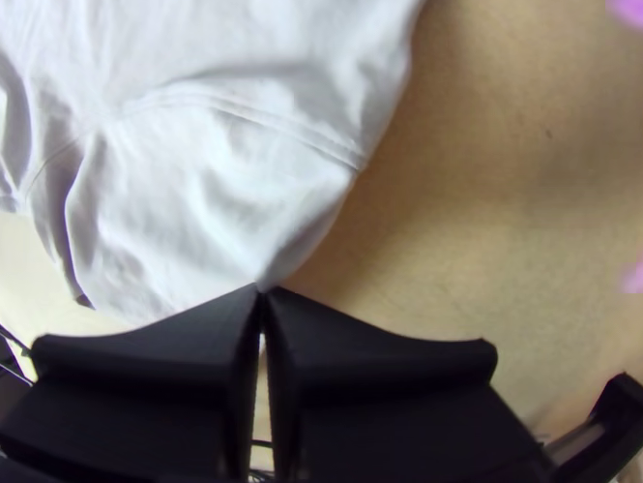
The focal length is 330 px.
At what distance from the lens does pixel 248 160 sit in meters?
0.125

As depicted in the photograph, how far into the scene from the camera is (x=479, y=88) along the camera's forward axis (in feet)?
0.349

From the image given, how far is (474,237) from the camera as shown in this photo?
12.9 cm

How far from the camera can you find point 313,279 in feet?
0.500

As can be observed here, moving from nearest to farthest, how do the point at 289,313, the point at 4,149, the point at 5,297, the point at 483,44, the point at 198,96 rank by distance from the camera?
the point at 289,313, the point at 483,44, the point at 198,96, the point at 4,149, the point at 5,297

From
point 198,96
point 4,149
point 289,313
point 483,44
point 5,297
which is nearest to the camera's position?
point 289,313

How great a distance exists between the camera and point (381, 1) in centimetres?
9.6

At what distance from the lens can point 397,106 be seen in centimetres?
11.5

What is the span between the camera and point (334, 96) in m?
0.111

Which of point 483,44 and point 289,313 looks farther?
point 483,44

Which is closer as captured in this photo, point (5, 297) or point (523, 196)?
point (523, 196)

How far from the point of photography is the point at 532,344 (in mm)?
142

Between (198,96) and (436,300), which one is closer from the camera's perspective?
(198,96)

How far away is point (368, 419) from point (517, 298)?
129 mm

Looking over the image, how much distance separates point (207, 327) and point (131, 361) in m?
0.025

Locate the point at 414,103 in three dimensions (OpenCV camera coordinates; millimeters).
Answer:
(36, -50, 114)

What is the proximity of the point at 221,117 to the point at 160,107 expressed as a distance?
0.110 ft

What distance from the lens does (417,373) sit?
0.041m

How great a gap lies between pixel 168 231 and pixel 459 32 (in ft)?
0.504

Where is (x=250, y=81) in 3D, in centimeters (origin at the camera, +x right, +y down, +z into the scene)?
(-2.6, -6.1, 11.5)

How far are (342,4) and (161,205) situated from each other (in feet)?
0.390

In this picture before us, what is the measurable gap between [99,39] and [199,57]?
0.072m

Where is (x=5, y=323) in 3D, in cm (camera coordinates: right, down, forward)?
(-44.5, 14.1, 30.8)
